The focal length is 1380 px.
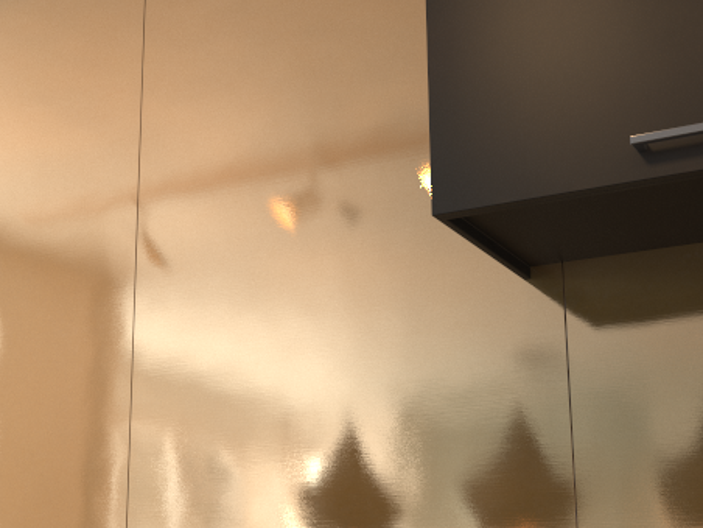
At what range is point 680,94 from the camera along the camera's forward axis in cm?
234

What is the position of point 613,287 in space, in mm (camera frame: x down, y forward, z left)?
(47, 2813, -517)

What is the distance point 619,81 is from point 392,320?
0.84 m

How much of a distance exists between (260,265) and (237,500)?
0.55 metres

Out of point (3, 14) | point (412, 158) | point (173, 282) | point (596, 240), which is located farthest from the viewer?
point (3, 14)

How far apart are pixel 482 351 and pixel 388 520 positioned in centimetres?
41

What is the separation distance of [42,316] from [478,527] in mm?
1296

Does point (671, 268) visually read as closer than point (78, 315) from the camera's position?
Yes

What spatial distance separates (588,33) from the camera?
245 cm

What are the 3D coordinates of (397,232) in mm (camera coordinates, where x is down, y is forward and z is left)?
(-68, 3066, -99)

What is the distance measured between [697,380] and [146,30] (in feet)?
5.52

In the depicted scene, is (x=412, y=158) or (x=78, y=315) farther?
(x=78, y=315)

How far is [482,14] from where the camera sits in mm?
2553

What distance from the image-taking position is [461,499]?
9.32 feet

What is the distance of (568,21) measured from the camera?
2473 millimetres

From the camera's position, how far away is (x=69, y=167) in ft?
11.7

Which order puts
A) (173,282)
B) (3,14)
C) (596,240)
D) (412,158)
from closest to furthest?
1. (596,240)
2. (412,158)
3. (173,282)
4. (3,14)

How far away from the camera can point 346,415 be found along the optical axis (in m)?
3.01

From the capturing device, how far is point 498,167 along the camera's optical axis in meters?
2.46

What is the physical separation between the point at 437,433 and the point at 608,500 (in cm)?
38

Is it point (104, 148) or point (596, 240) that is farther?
point (104, 148)

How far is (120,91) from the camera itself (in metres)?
3.54

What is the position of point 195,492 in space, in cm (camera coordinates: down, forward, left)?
(52, 313, 36)
